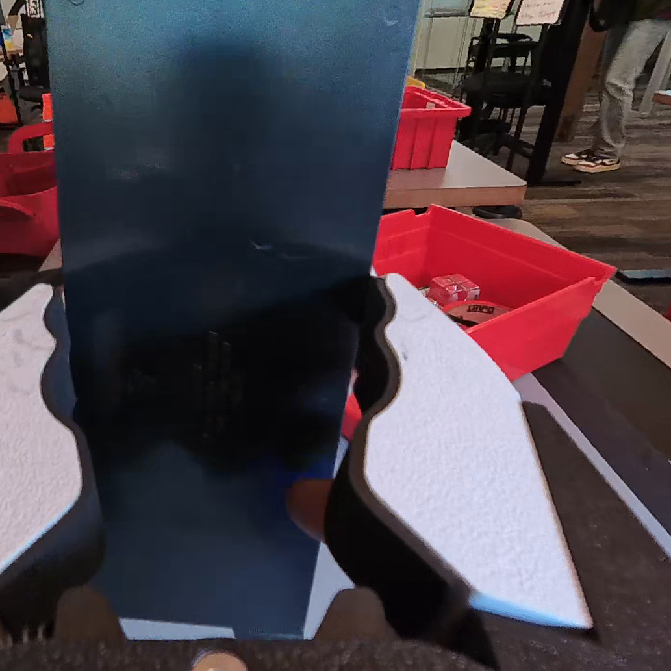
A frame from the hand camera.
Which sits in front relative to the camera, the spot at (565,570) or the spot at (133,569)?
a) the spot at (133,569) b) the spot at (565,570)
b
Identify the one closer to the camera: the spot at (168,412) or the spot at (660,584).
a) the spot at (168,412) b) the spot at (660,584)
b
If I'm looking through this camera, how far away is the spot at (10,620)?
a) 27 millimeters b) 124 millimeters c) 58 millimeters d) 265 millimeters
c
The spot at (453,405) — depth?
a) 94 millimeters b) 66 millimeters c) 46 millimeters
a
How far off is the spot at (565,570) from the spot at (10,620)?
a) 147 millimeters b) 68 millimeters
b
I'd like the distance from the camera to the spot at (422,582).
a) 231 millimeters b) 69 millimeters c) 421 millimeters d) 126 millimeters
b
